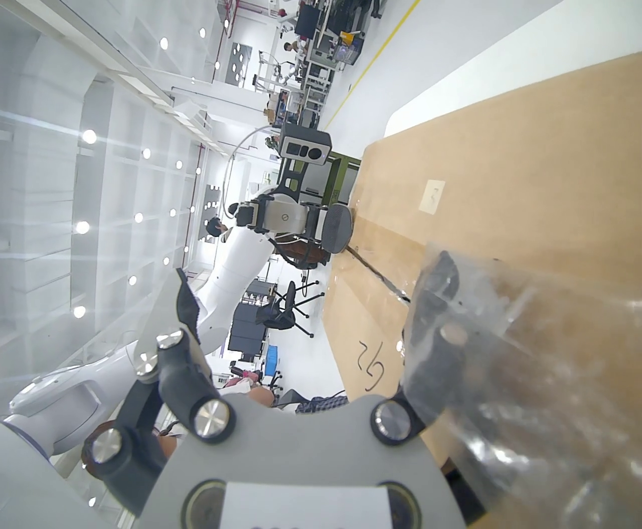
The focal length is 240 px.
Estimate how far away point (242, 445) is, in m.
0.054
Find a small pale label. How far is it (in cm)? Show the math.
Pixel: (433, 190)
Endpoints: (426, 212), (437, 180)
Span in pixels = sqrt((437 - 426)**2 + (212 - 180)**2) = 34 px
Physical span ~ 2.1 cm
Distance = focal length * physical span / span in pixels = 240 * 2.1 / 34 = 14.8 cm
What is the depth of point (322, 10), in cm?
340.3
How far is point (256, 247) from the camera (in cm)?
44.9
